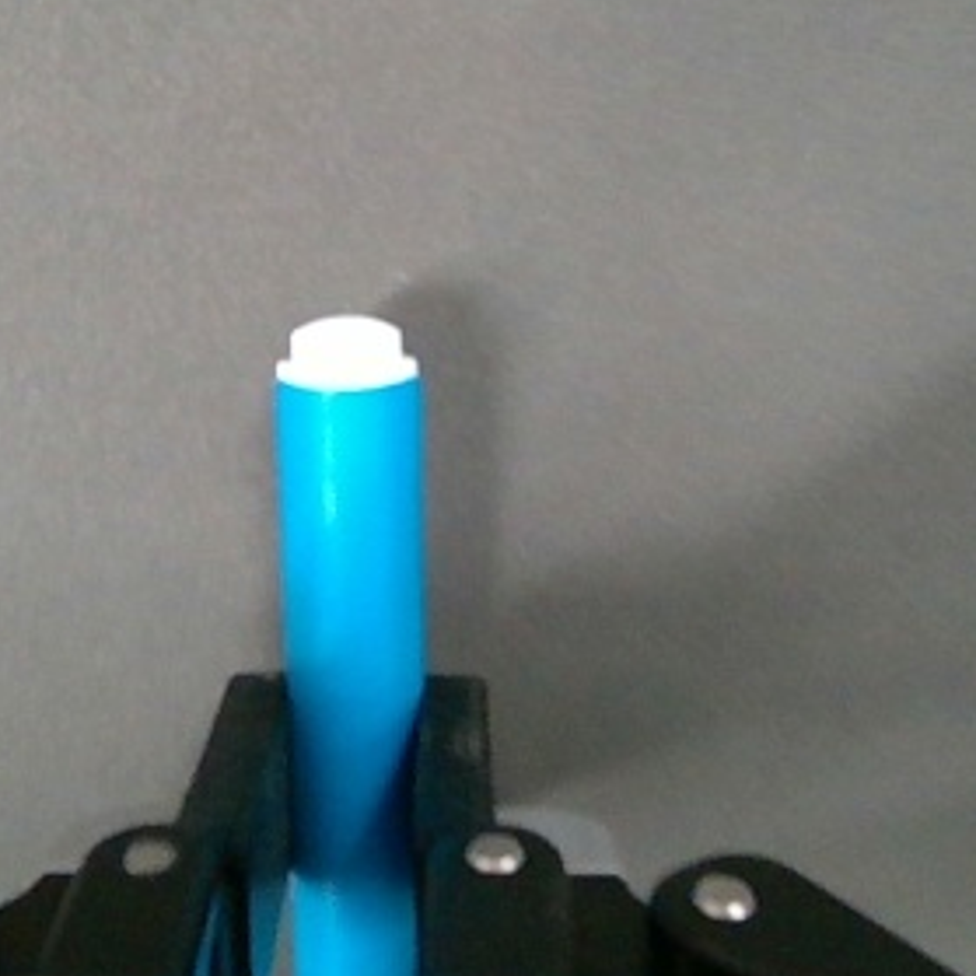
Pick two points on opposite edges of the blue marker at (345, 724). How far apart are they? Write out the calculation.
Physical span ~ 1.3 cm
Edges: (295, 724), (414, 724)
Span in the image = 414 - 295 = 119 px
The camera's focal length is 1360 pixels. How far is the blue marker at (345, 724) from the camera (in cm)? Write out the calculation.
Depth = focal length * physical span / span in the image = 1360 * 1.3 / 119 = 14.9 cm
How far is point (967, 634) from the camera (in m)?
0.17
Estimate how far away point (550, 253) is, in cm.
16.2
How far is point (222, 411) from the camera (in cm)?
16.5
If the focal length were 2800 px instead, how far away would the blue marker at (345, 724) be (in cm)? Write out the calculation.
Depth = focal length * physical span / span in the image = 2800 * 1.3 / 119 = 30.6 cm
